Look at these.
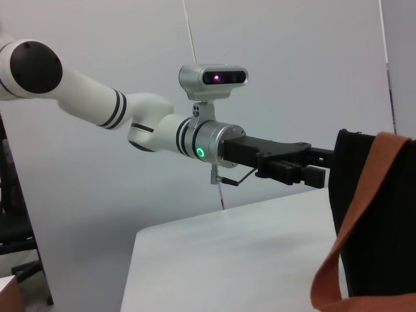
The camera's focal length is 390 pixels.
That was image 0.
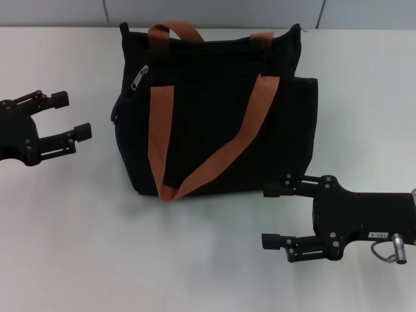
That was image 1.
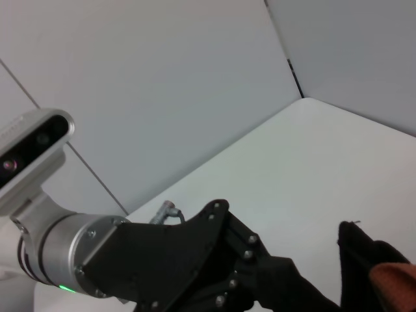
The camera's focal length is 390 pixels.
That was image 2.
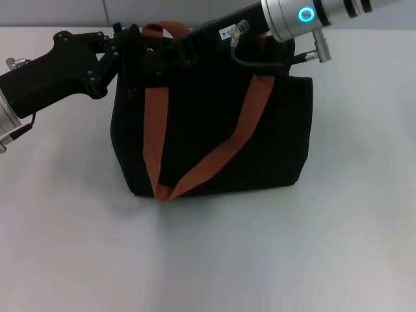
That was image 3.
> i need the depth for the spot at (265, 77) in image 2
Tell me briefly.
The camera is 72.4 centimeters from the spot at (265, 77) in image 2.
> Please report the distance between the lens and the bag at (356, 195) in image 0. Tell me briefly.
Looks like 30.5 centimeters.
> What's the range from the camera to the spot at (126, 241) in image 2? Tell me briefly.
It's roughly 22.0 centimeters from the lens.
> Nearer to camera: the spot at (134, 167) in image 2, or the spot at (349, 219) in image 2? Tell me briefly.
I'd say the spot at (349, 219) in image 2.
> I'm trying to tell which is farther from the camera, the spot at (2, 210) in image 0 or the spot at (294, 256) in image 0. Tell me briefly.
The spot at (2, 210) in image 0.
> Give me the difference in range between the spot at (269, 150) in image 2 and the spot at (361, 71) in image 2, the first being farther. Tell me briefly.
It's 8.7 centimeters deeper.
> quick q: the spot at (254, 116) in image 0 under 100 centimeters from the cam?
yes
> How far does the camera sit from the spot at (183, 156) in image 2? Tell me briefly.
72.0 centimeters from the camera.
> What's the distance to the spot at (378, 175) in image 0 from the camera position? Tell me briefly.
Roughly 28.8 centimeters.
